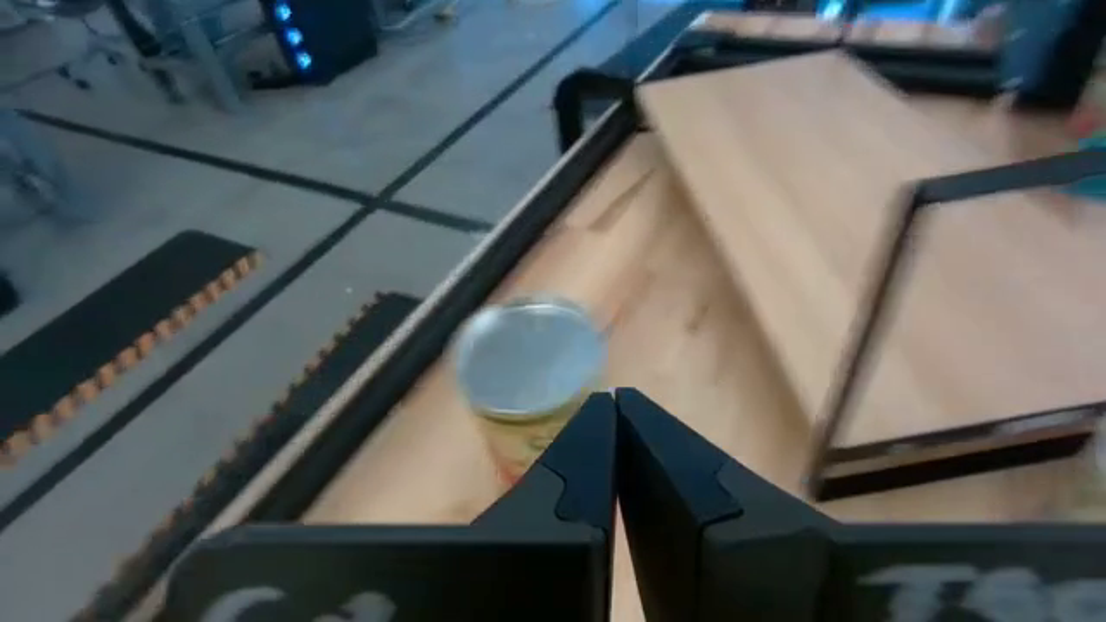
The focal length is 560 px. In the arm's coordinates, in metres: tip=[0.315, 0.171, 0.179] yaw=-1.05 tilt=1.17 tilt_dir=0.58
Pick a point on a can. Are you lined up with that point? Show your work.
Can: pixel (531, 346)
Spot straight below the gripper: below the picture
Error right in the picture ≈ -0.034 m
Error up in the picture ≈ 0.107 m
Picture right, in the arm's axes = (cos(yaw), sin(yaw)) = (cos(-1.05), sin(-1.05)) = (0.498, -0.867)
Picture up, in the arm's axes = (-sin(yaw), cos(yaw)) = (0.867, 0.498)
Move = error right · picture right + error up · picture up = -0.034 · (0.498, -0.867) + 0.107 · (0.867, 0.498) = (0.076, 0.083) m
New position = tip + move = (0.315, 0.171) + (0.076, 0.083) = (0.391, 0.254) m
Distance to move = √(0.076² + 0.083²) = 0.113 m
Lined up (within 0.02 m)? 0.113 ≥ 0.02, so no
